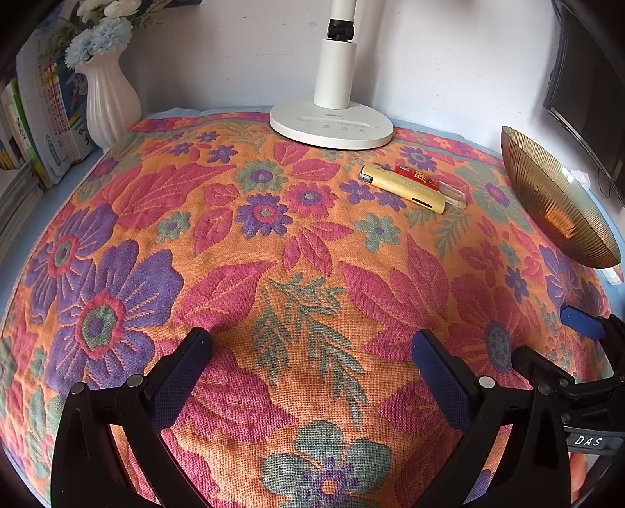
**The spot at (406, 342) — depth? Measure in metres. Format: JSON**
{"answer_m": 0.116}

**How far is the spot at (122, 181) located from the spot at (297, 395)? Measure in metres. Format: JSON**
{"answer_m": 0.244}

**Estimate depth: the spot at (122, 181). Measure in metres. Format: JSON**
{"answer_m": 0.176}

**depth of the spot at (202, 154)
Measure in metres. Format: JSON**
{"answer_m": 0.204}

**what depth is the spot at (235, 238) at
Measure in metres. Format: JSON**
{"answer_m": 0.149}

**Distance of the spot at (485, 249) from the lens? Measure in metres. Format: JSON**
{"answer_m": 0.165}

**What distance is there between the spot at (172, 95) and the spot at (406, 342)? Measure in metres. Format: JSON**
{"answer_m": 0.499}

